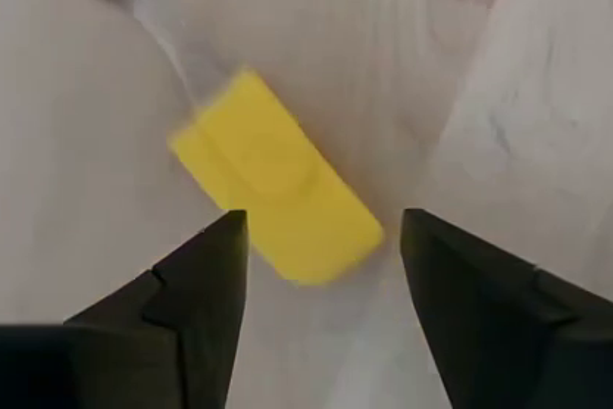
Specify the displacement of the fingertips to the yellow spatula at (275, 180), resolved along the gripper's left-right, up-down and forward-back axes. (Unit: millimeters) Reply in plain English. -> In the end effector's own frame, reaching the yellow spatula at (275, 180) takes a move of 12 millimeters to the left, 4 millimeters up and 17 millimeters forward.
